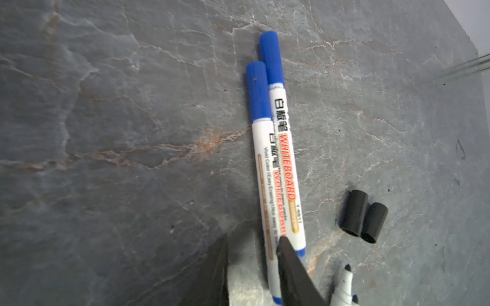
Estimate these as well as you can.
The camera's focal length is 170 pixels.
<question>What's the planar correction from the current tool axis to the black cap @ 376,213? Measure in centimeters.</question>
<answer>right 11.8 / down 2.9</answer>
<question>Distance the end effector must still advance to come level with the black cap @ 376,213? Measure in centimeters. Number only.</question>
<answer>5.3</answer>
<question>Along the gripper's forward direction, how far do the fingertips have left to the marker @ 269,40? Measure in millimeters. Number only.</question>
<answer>76</answer>
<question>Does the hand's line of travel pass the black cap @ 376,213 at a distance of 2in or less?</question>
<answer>no</answer>
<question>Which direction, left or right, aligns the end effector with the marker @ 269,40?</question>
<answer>right</answer>
